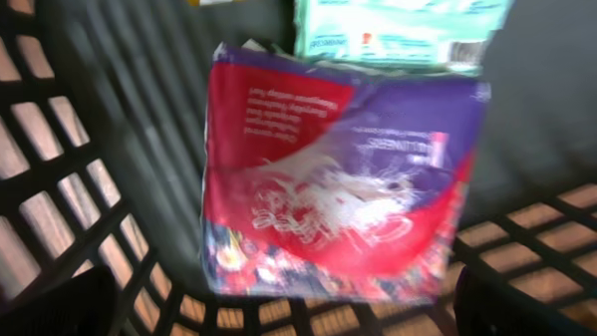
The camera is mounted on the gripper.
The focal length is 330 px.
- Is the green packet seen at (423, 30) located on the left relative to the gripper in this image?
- nope
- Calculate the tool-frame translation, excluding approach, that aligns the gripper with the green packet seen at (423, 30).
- 0.073 m to the right and 0.064 m up
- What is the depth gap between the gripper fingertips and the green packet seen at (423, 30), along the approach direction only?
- 0.105 m
